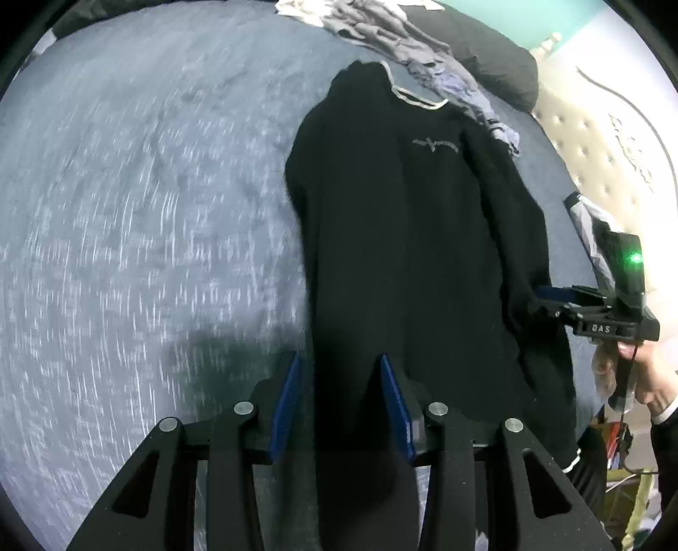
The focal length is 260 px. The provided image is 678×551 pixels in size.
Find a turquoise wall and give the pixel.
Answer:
(521, 21)

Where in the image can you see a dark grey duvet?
(495, 55)

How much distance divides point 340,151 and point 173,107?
17.3cm

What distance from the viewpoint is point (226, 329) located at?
5.52 inches

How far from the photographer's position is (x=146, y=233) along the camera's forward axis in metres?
0.131

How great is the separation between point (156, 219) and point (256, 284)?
0.084 m

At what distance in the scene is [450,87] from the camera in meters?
0.439

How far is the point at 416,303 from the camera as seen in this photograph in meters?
0.187

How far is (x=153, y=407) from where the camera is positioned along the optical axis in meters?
0.106

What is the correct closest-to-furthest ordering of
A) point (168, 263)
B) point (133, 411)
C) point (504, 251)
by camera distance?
point (133, 411) → point (168, 263) → point (504, 251)

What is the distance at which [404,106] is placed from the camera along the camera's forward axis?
0.288m

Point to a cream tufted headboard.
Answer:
(601,140)

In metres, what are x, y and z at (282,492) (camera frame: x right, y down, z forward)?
(-0.035, 0.123, 0.118)

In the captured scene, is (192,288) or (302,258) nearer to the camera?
(192,288)

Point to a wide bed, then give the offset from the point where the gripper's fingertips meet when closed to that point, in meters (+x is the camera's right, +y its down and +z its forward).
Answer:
[126,203], offset (-0.148, -0.093, -0.002)

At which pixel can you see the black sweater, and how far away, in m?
(423, 237), 0.212 m

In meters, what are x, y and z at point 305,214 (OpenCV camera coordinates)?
(-0.025, -0.052, 0.180)

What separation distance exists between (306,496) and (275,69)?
1.397 ft

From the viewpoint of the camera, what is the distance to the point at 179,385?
0.118m

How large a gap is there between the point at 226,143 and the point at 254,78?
13.1cm

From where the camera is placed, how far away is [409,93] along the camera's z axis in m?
0.342

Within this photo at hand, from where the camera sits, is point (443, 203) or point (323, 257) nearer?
point (323, 257)
